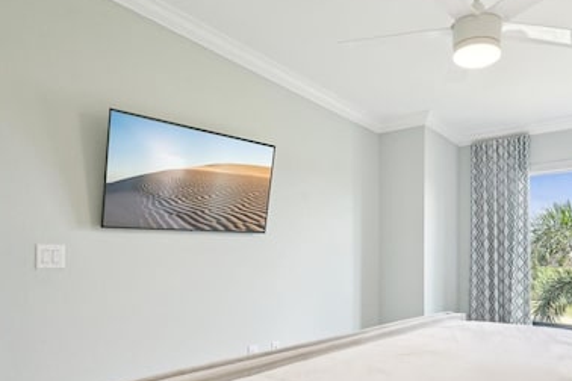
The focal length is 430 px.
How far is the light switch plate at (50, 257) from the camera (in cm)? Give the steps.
Edges: (35, 255), (66, 255)
True span ≈ 15.0 cm
Span in the image = 66 − 35 = 31 px
Distance = focal length × true span / span in the image = 430 × 15.0 / 31 = 208.1 cm
